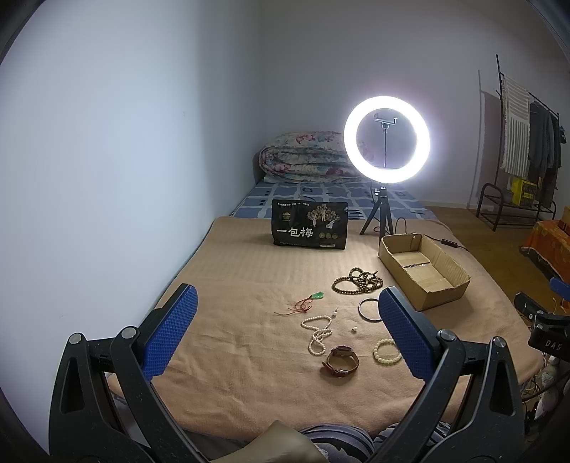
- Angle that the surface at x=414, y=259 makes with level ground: 1°
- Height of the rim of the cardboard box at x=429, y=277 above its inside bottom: 5.9cm
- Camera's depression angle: 27°
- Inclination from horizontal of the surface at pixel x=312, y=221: 77°
